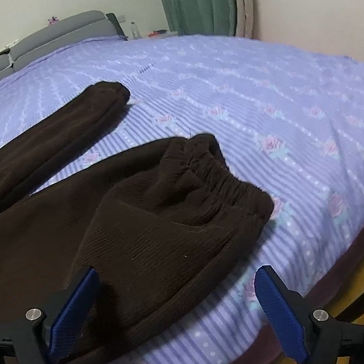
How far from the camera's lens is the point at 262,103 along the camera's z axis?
27.0 cm

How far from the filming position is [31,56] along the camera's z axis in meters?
1.33

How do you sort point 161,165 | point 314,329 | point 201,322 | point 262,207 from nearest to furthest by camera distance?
point 314,329 → point 201,322 → point 262,207 → point 161,165

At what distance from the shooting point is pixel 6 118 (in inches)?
20.74

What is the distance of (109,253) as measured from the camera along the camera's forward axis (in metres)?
0.13

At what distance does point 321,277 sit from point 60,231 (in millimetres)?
227

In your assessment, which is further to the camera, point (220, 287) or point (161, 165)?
point (161, 165)

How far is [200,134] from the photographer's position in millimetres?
191

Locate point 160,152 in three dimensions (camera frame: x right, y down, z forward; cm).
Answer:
(-1.9, -2.6, 19.4)

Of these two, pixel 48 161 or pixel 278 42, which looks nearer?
pixel 48 161

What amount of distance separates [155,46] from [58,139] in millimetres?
641

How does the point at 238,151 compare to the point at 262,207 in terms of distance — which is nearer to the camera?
the point at 262,207

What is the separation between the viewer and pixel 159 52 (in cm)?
60.6

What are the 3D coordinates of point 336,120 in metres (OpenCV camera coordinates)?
(0.202, -0.086, 0.240)

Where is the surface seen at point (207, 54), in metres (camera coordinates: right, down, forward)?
(0.062, -0.305, 0.476)

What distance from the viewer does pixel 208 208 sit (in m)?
0.15

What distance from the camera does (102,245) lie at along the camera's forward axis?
135 millimetres

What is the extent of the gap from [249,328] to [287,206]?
9.8cm

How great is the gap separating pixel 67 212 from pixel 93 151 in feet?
0.35

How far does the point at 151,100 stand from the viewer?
33.0 cm

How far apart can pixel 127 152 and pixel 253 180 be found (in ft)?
0.38

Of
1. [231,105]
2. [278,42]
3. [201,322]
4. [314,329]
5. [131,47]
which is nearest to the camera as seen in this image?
[314,329]

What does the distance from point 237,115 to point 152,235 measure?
18.8cm
